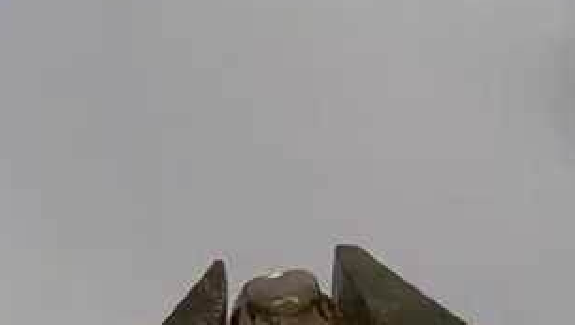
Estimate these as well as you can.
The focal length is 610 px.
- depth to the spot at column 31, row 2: 27.3 cm
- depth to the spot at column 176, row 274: 21.5 cm
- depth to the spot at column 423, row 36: 23.5 cm
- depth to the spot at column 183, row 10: 25.7 cm
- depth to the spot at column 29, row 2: 27.3 cm
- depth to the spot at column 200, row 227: 22.0 cm
